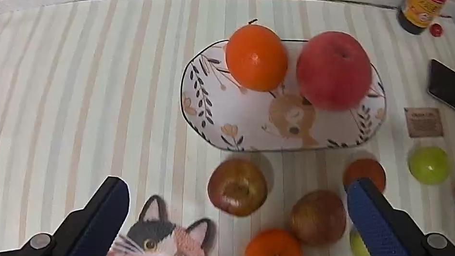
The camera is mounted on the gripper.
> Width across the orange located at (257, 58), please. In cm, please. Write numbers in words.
Eight centimetres.
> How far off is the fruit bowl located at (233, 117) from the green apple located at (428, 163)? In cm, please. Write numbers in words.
Twenty-seven centimetres.
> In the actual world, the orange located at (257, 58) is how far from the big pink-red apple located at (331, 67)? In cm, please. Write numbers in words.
Nine centimetres.
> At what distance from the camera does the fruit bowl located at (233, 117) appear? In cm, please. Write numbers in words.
Thirty-seven centimetres.
